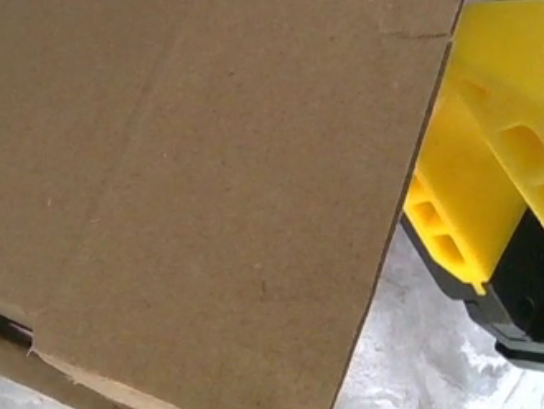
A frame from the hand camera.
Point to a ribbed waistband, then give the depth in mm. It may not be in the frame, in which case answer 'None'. None
Point to the paper box, then give the depth in mm. It may not be in the frame, in which case answer 'None'. x=155, y=109, 114 mm
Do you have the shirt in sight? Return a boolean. false
camera to the spot at pixel x=196, y=122 distance pls
Report lengths in mm. 108 mm
